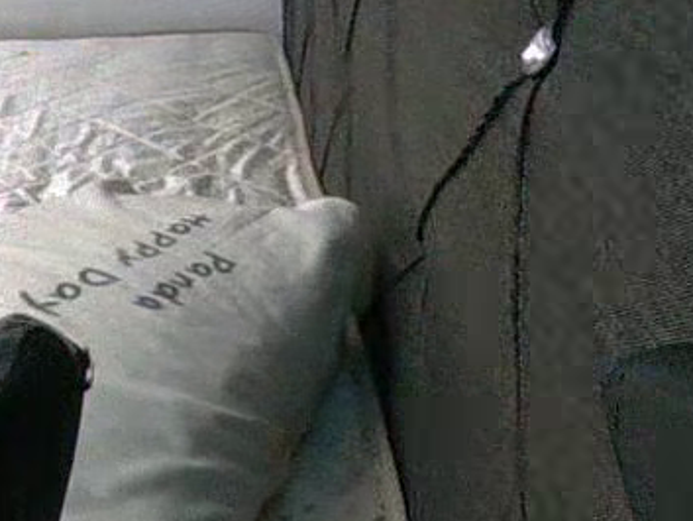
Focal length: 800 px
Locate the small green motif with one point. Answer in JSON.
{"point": null}
